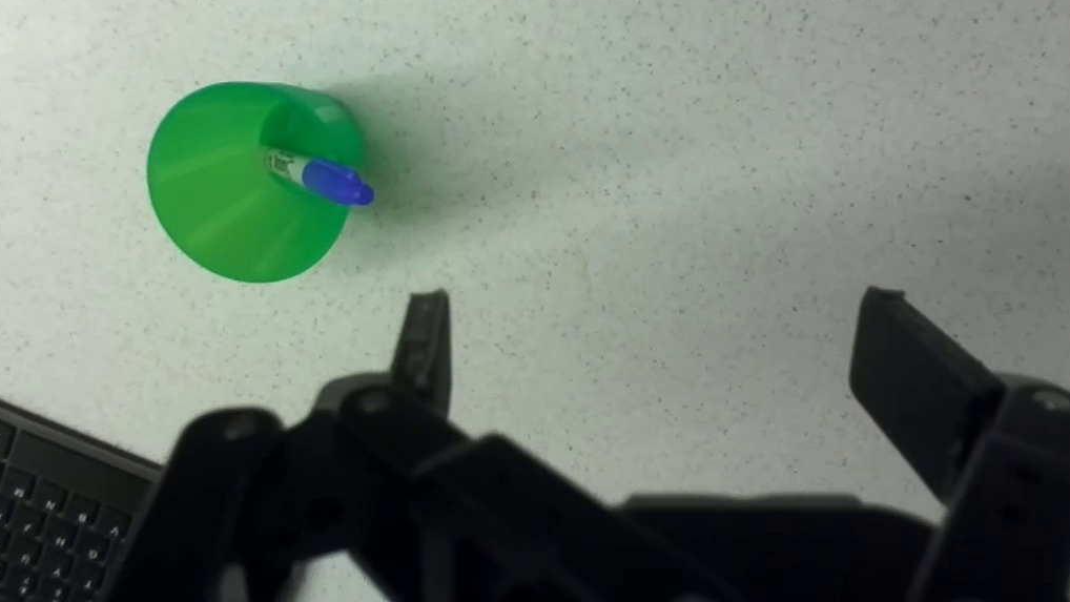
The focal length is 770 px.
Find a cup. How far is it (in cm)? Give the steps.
Pixel: (230, 208)
Endpoints: (259, 83), (259, 283)
Size in the image = 283 - 83 = 200 px
True size ≈ 7.8 cm
Depth = focal length · true size / size in the image = 770 · 7.8 / 200 = 30.0 cm
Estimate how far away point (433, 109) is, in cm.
36.2
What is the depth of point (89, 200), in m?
0.392
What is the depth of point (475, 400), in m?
0.406
